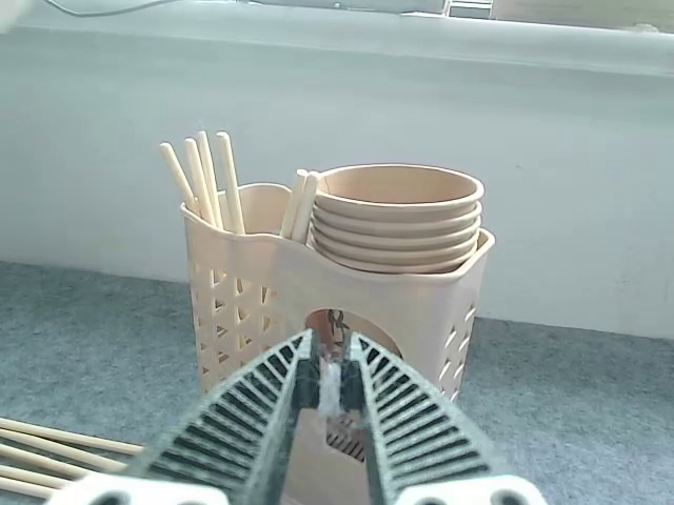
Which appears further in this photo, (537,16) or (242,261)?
(537,16)

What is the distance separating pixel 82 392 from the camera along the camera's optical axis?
0.34m

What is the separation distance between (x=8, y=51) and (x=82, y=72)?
0.08m

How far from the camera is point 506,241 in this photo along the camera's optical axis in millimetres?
459

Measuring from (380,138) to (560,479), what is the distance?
0.30 meters

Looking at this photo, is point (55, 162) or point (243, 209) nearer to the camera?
point (243, 209)

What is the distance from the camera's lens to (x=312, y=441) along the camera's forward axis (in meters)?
0.24

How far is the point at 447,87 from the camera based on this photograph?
416 mm

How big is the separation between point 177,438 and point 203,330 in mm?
174

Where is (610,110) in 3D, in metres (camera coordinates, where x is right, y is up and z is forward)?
(0.222, 0.121, 0.405)

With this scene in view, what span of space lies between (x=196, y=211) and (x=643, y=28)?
37.7 centimetres

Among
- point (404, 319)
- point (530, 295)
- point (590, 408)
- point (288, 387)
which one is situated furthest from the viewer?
point (530, 295)

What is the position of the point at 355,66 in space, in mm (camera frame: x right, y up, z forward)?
(6, 165, 421)

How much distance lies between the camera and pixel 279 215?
0.953ft

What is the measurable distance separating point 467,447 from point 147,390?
0.32 meters

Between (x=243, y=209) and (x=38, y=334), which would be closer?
(x=243, y=209)

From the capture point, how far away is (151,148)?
18.74 inches

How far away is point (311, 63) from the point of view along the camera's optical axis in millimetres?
425

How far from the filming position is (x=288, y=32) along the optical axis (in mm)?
399

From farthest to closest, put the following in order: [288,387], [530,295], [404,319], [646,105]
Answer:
[530,295] → [646,105] → [404,319] → [288,387]

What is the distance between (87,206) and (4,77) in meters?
0.15

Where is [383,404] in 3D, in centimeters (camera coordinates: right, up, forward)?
(0.8, -3.3, 10.3)

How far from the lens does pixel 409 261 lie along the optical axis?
0.18 meters
